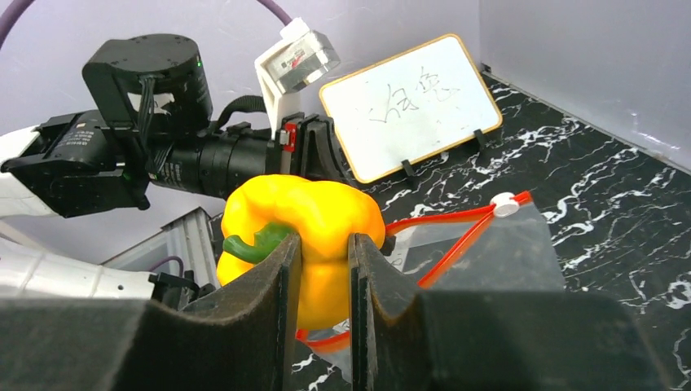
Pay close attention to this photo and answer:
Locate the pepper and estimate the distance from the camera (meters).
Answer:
(305, 224), 0.144 meters

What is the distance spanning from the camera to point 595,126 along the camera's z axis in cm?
63.3

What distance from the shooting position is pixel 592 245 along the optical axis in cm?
48.8

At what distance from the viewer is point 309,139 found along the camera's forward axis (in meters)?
0.250

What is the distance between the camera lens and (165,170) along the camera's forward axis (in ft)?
0.904

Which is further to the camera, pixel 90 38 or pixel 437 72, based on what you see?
pixel 437 72

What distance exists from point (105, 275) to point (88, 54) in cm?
34.0

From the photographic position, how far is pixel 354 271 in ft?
0.353

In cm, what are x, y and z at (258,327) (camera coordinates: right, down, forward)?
(-1.7, 2.5, 6.9)

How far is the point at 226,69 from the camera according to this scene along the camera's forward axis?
0.620 meters

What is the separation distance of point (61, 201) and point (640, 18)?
0.733 meters

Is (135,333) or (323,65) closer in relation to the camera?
(135,333)

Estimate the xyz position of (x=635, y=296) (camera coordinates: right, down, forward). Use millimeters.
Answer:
(358, 121, 433)

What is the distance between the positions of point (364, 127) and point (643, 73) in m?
0.443

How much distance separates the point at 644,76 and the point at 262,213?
0.651m

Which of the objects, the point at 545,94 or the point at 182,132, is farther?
the point at 545,94

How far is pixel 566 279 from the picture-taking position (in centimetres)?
46.7

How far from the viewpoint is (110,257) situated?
0.755 meters
